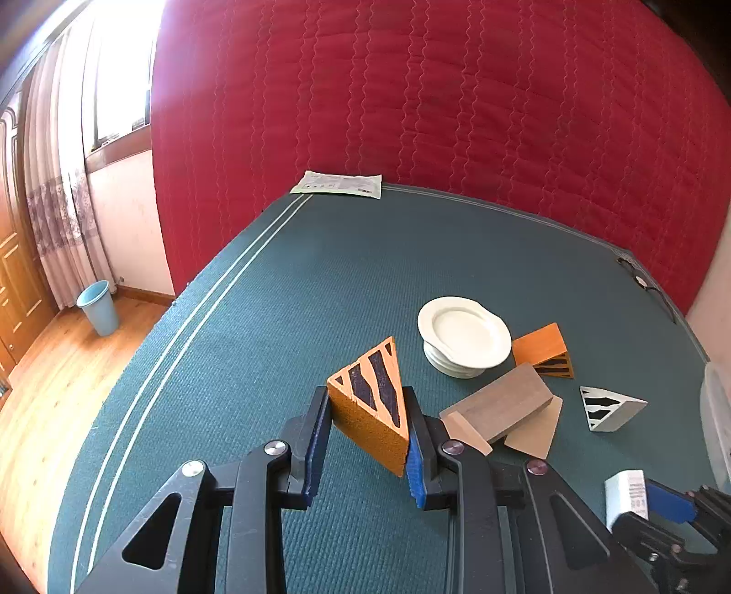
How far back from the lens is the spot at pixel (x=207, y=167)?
0.490 m
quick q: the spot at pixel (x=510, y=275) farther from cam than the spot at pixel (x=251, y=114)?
no
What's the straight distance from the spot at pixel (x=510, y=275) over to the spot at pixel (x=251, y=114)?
0.551 m
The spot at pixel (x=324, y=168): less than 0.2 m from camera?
no
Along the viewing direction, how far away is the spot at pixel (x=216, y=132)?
0.439 m
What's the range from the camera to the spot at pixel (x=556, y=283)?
0.283 m
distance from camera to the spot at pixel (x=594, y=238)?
0.447 m
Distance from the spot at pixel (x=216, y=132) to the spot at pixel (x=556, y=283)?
0.677 m
